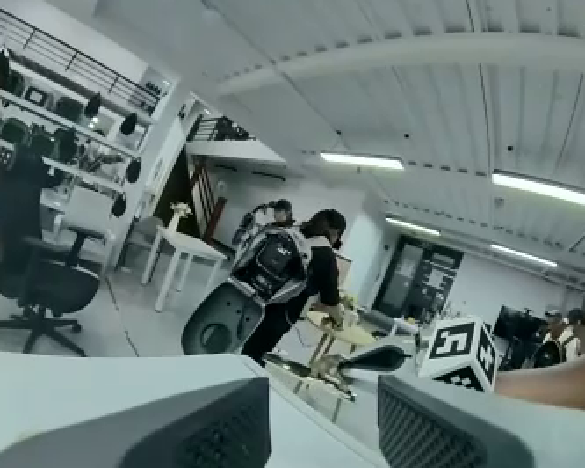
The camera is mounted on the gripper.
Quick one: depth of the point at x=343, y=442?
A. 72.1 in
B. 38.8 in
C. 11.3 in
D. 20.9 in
D
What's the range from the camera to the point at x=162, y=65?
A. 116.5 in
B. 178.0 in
A
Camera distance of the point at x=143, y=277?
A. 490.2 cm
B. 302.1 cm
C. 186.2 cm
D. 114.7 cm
B
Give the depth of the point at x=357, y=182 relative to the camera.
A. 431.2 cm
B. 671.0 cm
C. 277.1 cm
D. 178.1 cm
A
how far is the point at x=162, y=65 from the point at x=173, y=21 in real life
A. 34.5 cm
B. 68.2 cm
B
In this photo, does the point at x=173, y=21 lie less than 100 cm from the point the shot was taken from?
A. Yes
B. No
B
